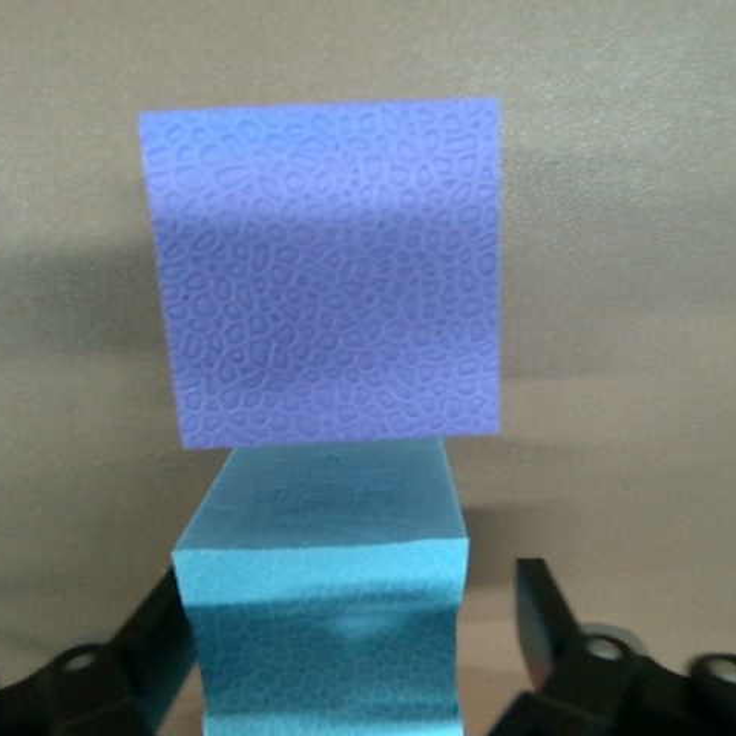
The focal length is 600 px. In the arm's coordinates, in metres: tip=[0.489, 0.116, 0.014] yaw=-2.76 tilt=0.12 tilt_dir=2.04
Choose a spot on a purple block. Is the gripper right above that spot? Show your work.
Purple block: pixel (324, 270)
Going straight down, the gripper lands at: (361, 586)
Gap right in the picture ≈ -0.002 m
Gap up in the picture ≈ 0.090 m
Picture right, in the arm's axes = (cos(yaw), sin(yaw)) = (cos(-2.76), sin(-2.76)) = (-0.928, -0.372)
Picture up, in the arm's axes = (-sin(yaw), cos(yaw)) = (0.372, -0.928)
Move = gap right · picture right + gap up · picture up = -0.002 · (-0.928, -0.372) + 0.090 · (0.372, -0.928) = (0.035, -0.083) m
Target = tip + move = (0.489, 0.116) + (0.035, -0.083) = (0.524, 0.033) m
Length of the move = √(0.035² + (-0.083)²) = 0.090 m
Lined up (within 0.02 m)? 0.090 ≥ 0.02, so no
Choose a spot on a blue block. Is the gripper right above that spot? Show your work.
Blue block: pixel (321, 606)
Going straight down, the gripper lands at: (361, 586)
Gap right in the picture ≈ -0.006 m
Gap up in the picture ≈ 0.025 m (as if seen from straight overhead; perspective puts the point's pixel below the landing spot)
Picture right, in the arm's axes = (cos(yaw), sin(yaw)) = (cos(-2.76), sin(-2.76)) = (-0.928, -0.372)
Picture up, in the arm's axes = (-sin(yaw), cos(yaw)) = (0.372, -0.928)
Move = gap right · picture right + gap up · picture up = -0.006 · (-0.928, -0.372) + 0.025 · (0.372, -0.928) = (0.015, -0.021) m
Target = tip + move = (0.489, 0.116) + (0.015, -0.021) = (0.504, 0.095) m
Length of the move = √(0.015² + (-0.021)²) = 0.026 m
Lined up (within 0.02 m)? 0.026 ≥ 0.02, so no
